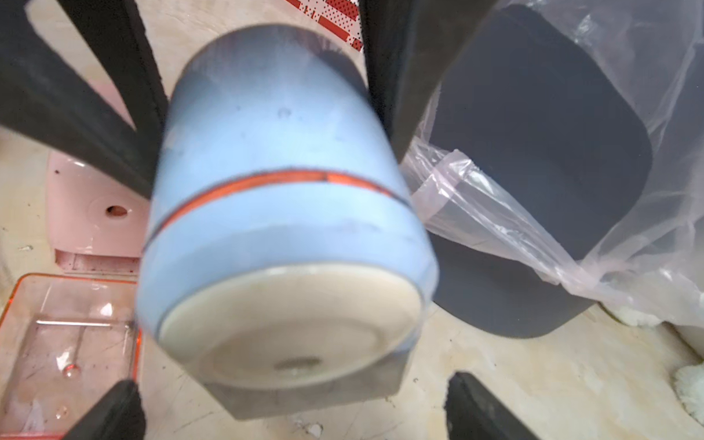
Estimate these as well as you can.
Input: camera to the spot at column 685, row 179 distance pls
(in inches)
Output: 6.9 inches
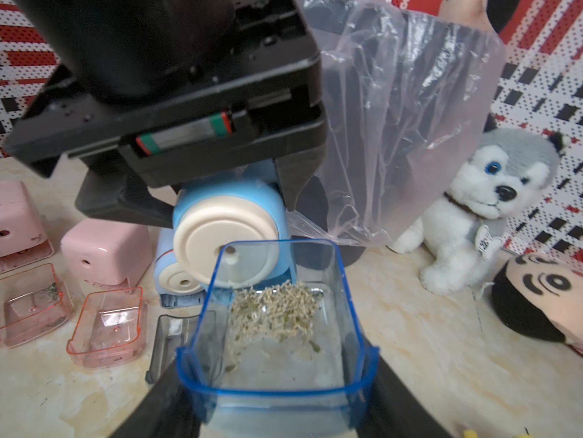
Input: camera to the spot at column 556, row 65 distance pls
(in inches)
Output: 17.0 inches
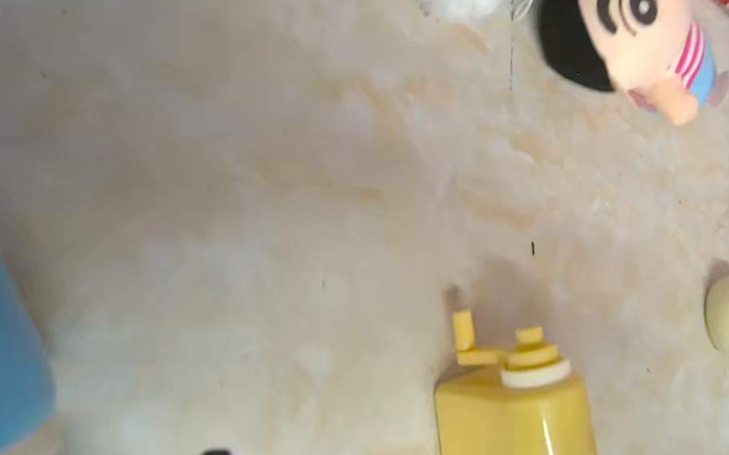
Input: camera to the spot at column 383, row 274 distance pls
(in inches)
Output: 12.1 inches
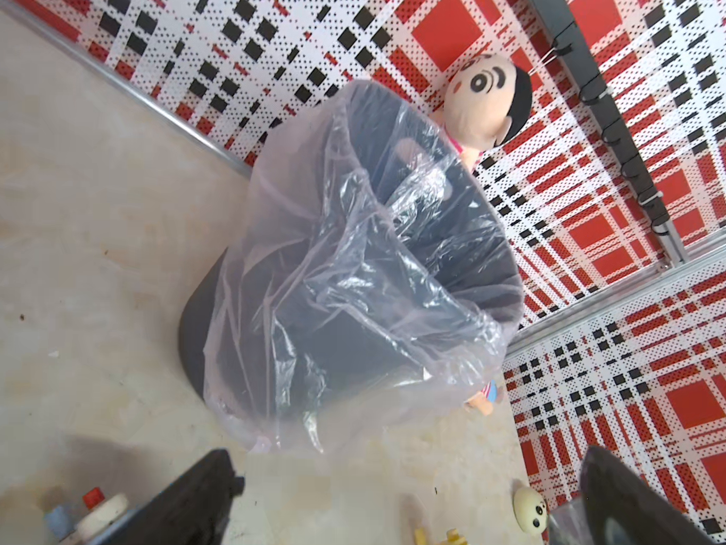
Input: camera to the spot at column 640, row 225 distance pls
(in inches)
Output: 26.3 inches
